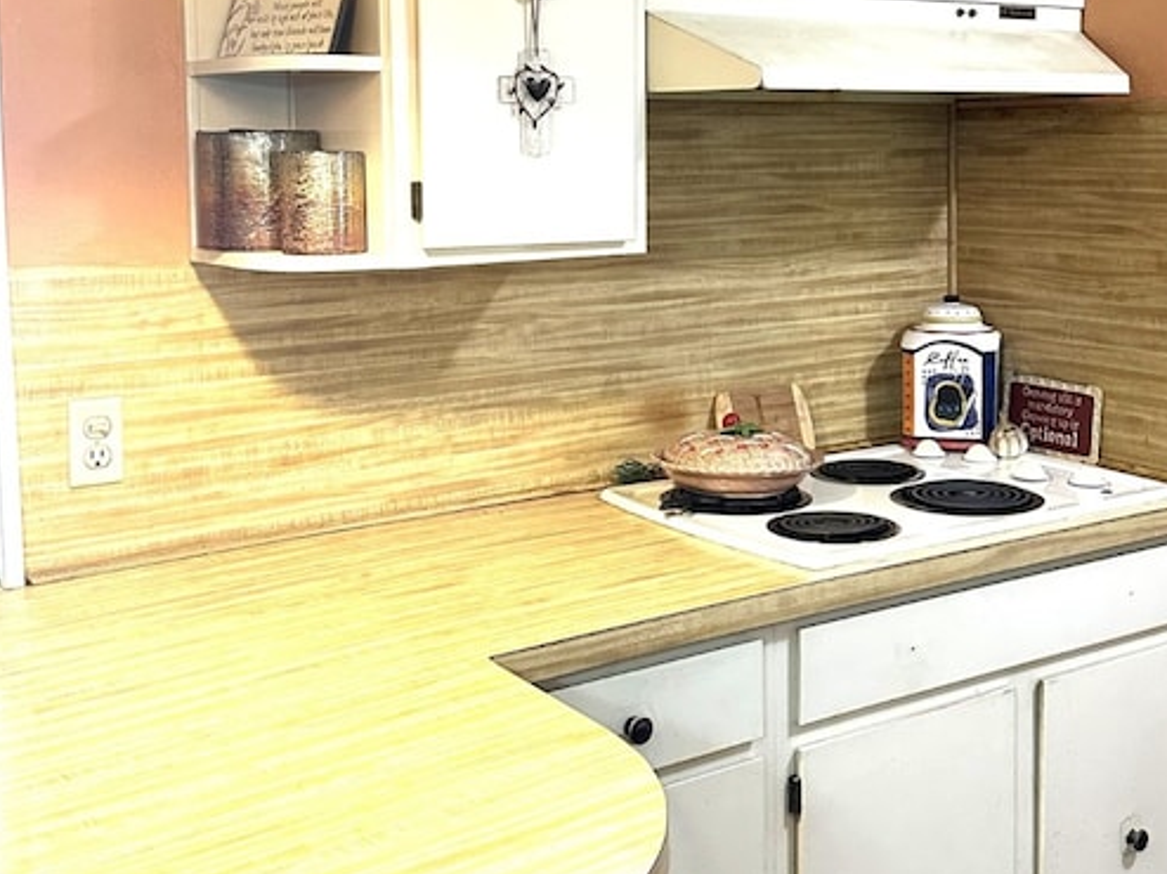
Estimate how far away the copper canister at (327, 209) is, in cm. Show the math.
Opposite edges: (321, 149), (321, 256)
Physical span ≈ 13.9 cm
Span in the image = 256 - 149 = 107 px
Focal length ≈ 1570 px
Depth = focal length · physical span / span in the image = 1570 · 13.9 / 107 = 204.0 cm
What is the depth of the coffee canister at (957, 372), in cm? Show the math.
Opposite edges: (951, 296), (951, 450)
Physical span ≈ 27.3 cm
Span in the image = 450 - 296 = 154 px
Depth = focal length · physical span / span in the image = 1570 · 27.3 / 154 = 278.3 cm
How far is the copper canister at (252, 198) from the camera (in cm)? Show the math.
Opposite edges: (193, 145), (319, 145)
Physical span ≈ 16.6 cm
Span in the image = 319 - 193 = 126 px
Depth = focal length · physical span / span in the image = 1570 · 16.6 / 126 = 206.8 cm
